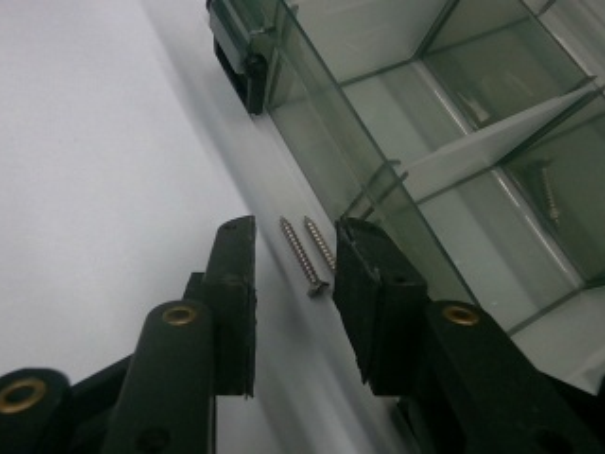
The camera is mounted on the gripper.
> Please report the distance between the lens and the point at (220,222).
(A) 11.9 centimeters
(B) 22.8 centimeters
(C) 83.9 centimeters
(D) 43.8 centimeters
(A) 11.9 centimeters
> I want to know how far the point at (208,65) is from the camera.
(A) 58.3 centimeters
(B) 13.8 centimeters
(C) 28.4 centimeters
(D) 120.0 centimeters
(B) 13.8 centimeters
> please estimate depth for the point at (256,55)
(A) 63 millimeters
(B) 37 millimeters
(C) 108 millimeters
(C) 108 millimeters
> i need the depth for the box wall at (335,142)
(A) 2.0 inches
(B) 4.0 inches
(B) 4.0 inches
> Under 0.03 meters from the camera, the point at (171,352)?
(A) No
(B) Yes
(A) No
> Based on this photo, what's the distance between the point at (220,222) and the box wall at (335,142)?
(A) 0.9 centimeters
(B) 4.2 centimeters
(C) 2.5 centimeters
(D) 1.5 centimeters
(B) 4.2 centimeters
